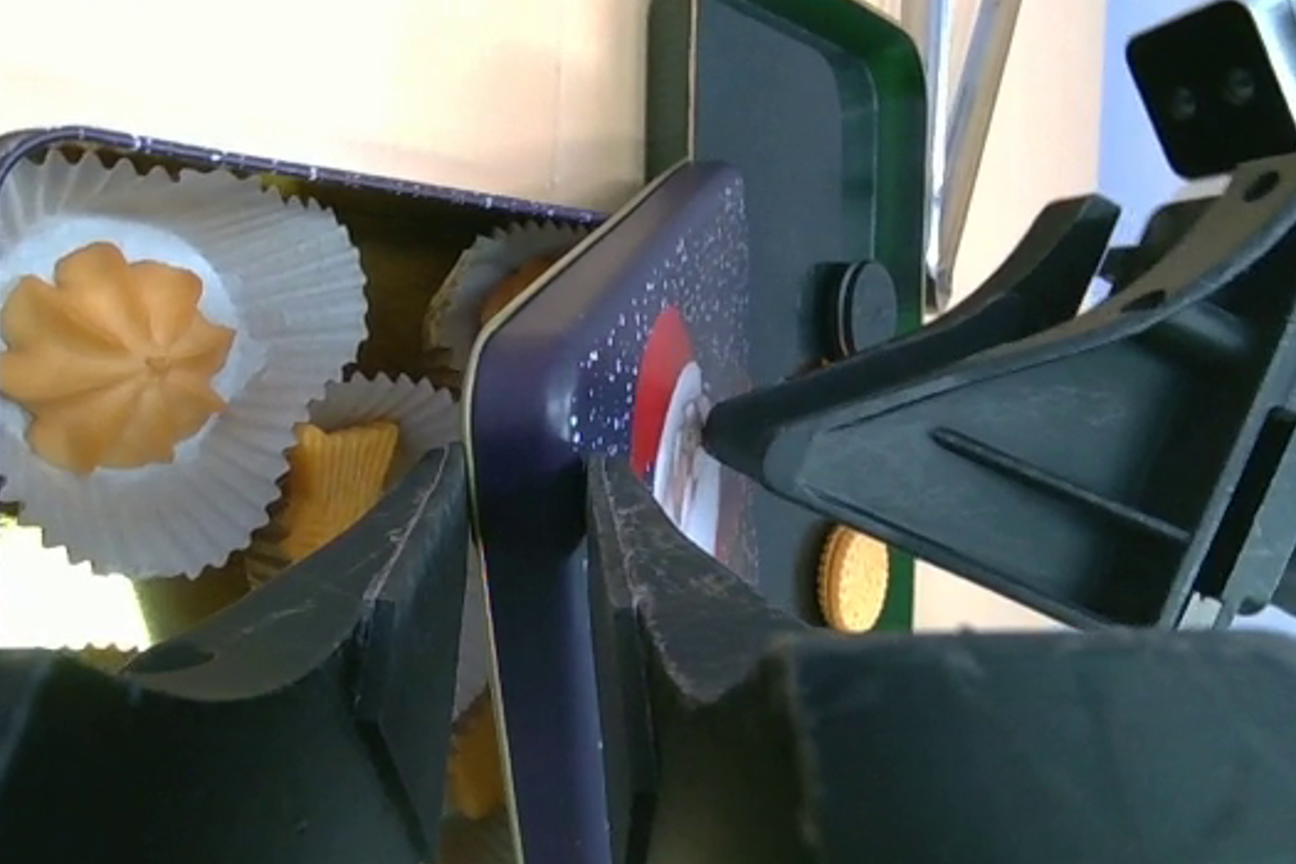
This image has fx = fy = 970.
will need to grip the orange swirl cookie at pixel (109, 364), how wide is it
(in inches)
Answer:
1.2 inches
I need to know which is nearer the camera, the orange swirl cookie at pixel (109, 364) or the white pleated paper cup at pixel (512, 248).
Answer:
the orange swirl cookie
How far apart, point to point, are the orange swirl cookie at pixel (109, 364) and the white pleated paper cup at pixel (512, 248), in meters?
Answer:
0.081 meters
